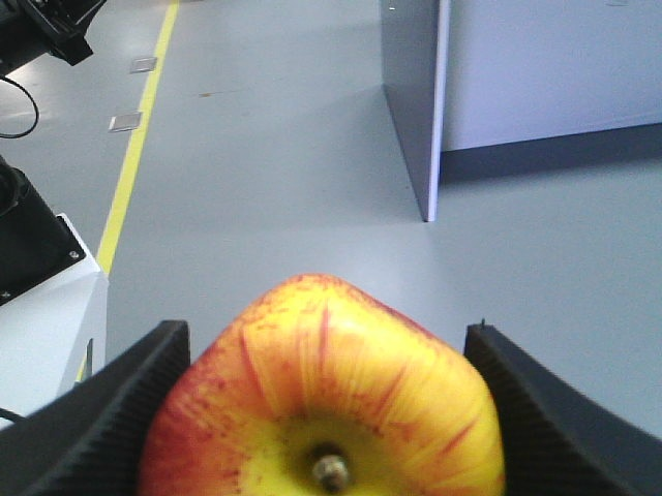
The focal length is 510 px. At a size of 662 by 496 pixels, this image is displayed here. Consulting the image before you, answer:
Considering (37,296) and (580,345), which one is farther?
(580,345)

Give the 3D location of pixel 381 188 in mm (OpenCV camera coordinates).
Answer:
(165, -141, 1696)

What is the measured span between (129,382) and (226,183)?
175.5 cm

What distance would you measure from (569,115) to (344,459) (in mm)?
1858

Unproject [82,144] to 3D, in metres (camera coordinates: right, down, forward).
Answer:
(-0.993, -0.347, 2.049)

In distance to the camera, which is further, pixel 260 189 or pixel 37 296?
pixel 260 189

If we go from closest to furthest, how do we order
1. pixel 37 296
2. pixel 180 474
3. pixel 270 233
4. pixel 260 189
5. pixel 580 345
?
pixel 180 474, pixel 37 296, pixel 580 345, pixel 270 233, pixel 260 189

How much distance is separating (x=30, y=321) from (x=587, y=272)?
4.315 feet

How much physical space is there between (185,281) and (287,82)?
1070 millimetres

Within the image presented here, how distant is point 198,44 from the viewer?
8.232 ft

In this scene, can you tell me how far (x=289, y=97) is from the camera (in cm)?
212.0

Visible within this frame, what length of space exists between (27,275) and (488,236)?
1.240 meters

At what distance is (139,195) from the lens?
180.3 centimetres

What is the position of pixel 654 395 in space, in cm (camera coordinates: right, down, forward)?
(72.0, 36.8, 115.0)

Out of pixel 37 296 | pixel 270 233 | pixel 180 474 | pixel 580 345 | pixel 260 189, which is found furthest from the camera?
pixel 260 189

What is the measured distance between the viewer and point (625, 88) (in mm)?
1659

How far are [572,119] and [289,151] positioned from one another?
0.981 meters

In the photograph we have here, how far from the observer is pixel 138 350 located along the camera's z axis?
0.329 ft

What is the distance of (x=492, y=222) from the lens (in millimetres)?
1544

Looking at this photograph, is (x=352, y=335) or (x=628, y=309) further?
(x=628, y=309)

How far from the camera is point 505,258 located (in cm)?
144.8

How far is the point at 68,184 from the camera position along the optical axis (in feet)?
6.192

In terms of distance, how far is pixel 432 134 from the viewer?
1344mm
